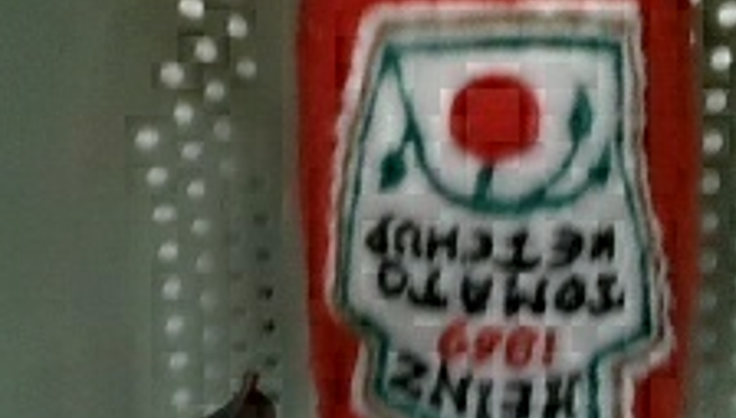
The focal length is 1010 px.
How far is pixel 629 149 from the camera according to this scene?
162mm

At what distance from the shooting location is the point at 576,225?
16.2 cm

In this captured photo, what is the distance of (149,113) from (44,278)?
0.120ft

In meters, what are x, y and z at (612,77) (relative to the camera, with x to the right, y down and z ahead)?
(0.038, -0.020, 0.160)

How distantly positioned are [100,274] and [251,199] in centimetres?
3.2

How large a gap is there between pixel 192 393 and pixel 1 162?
0.056m

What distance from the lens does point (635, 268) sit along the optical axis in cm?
16.4

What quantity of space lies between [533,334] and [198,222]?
6.6cm

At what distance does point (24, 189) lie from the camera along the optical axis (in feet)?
0.602

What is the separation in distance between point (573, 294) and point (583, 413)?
0.019 metres

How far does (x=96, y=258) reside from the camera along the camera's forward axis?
0.187 m

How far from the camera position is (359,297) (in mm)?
165

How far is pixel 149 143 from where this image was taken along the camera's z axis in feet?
0.612

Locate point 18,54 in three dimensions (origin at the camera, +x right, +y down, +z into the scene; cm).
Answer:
(-6.3, -2.8, 17.9)

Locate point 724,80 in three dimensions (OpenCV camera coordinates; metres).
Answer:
(0.065, -0.023, 0.189)

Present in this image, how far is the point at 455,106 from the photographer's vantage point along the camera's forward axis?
15.9 cm

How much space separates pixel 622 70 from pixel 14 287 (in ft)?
0.374

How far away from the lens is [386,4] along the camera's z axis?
0.523 feet
